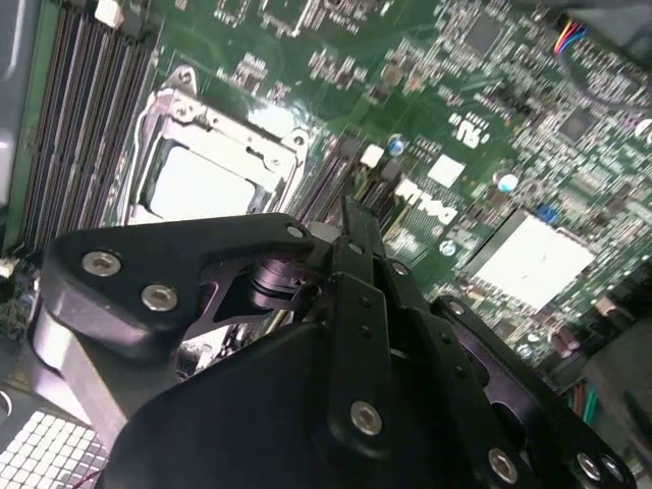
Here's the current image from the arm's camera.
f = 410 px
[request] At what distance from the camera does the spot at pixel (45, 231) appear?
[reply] 8.5 inches
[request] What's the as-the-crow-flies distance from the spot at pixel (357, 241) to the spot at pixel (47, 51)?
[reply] 6.2 inches
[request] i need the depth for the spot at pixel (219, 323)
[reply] 4.0 inches
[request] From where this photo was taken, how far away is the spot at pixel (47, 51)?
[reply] 6.7 inches
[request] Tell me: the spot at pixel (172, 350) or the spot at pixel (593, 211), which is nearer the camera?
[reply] The spot at pixel (172, 350)
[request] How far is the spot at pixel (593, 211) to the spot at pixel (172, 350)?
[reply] 8.0 inches
